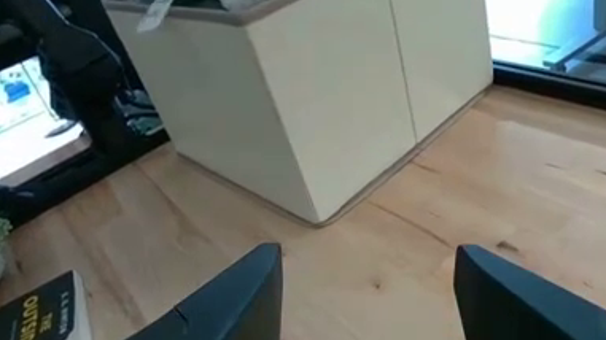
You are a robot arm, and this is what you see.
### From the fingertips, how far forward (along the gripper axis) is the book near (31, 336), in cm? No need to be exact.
26 cm.

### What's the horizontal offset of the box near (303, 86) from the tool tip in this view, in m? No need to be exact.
Left: 0.03 m.

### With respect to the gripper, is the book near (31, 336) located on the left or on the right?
Left.

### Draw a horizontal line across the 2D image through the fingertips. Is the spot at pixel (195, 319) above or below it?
Below.

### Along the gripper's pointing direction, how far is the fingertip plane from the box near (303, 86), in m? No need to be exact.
0.32 m.

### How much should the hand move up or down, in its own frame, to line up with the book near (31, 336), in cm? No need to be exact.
Down: 22 cm.

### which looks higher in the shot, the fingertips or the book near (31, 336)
The fingertips.

